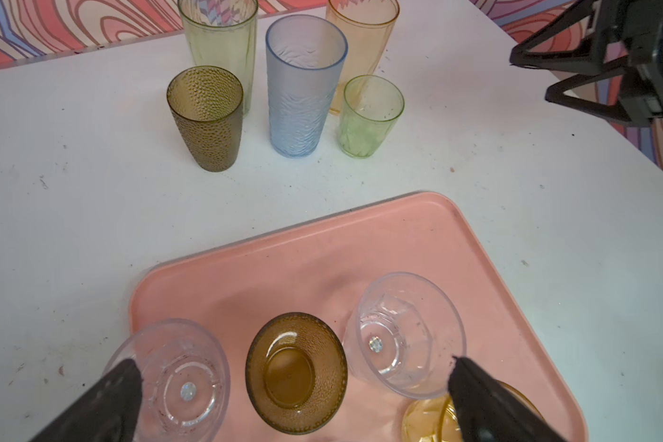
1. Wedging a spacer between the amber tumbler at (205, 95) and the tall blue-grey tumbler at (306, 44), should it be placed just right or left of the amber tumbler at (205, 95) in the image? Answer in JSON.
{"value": "right"}
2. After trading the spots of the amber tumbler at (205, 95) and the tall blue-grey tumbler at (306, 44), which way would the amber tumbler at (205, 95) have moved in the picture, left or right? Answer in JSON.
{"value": "right"}
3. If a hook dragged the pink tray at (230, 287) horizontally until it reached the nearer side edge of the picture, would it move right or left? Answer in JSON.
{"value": "left"}
